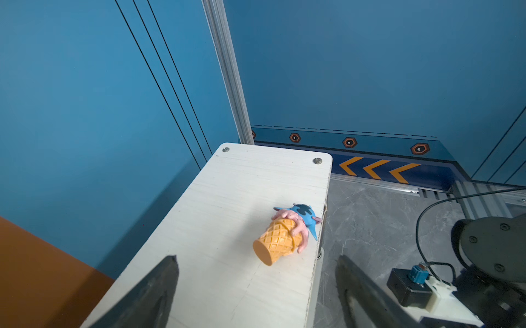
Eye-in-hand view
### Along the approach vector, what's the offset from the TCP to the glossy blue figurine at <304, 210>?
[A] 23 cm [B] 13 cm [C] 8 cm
[C] 8 cm

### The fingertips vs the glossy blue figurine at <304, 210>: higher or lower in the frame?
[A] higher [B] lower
[B] lower

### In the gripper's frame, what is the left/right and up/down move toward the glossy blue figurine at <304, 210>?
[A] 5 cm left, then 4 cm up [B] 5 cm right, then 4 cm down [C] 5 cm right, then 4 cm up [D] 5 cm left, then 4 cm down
[B] 5 cm right, then 4 cm down

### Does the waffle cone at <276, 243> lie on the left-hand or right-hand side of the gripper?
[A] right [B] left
[A] right

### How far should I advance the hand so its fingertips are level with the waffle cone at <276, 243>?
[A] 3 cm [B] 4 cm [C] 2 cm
[B] 4 cm

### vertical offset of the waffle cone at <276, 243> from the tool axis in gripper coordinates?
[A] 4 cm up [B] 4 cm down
[B] 4 cm down

